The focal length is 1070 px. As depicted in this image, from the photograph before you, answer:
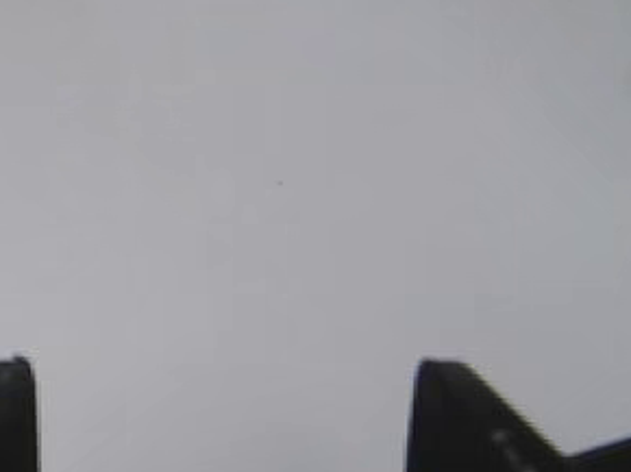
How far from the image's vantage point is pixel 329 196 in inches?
14.94

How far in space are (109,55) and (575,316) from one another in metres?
0.189

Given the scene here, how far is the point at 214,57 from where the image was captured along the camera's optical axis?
40.1 centimetres

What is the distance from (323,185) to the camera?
15.00 inches

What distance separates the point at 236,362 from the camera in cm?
34.7

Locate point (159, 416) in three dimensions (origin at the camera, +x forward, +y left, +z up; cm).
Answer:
(33.6, 4.9, -5.6)

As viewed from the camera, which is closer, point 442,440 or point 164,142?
point 442,440

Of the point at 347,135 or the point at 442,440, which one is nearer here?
the point at 442,440

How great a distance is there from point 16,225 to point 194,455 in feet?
0.326

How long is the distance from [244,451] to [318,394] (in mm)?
30

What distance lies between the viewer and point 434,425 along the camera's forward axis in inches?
4.29

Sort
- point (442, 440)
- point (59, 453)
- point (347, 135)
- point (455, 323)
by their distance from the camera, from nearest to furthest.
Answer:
point (442, 440), point (59, 453), point (455, 323), point (347, 135)

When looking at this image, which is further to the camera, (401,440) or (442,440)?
(401,440)

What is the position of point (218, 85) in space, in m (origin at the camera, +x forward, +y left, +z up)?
(0.395, 0.036, 0.056)

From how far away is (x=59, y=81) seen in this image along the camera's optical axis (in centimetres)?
38.7

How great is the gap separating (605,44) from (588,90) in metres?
0.024

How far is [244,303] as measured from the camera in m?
0.357

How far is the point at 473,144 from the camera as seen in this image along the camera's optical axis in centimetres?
39.7

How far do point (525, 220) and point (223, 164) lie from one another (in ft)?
0.352

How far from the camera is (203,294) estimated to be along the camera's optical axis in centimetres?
35.6

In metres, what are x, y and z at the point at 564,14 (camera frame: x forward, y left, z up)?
(0.431, -0.097, 0.088)

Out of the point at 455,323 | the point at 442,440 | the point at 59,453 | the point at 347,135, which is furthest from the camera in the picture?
the point at 347,135

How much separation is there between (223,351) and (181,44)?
4.88 inches
